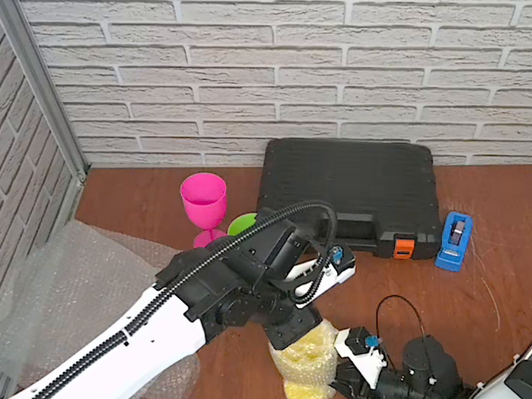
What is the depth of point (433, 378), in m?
0.703
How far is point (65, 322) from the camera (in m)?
0.970
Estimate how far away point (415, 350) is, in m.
0.738
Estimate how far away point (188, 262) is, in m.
0.517
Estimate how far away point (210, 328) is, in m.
0.504
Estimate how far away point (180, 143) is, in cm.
121.6
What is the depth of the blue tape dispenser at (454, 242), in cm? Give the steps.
Edge pixels: (448, 272), (460, 212)
Actual size ≈ 12.4 cm
Apparent size = sqrt((460 - 448)^2 + (272 - 212)^2) = 61 px
Focal length ≈ 530 px
Depth = focal length * actual size / apparent size = 530 * 12.4 / 61 = 107.7 cm
